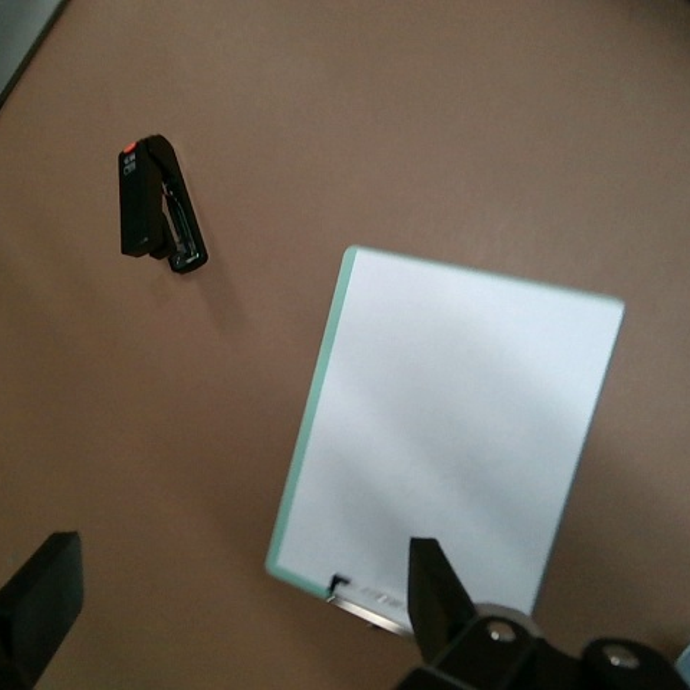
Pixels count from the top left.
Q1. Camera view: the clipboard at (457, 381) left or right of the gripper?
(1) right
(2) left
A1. (1)

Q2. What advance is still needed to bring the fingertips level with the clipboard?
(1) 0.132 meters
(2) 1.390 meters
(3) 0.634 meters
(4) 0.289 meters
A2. (4)

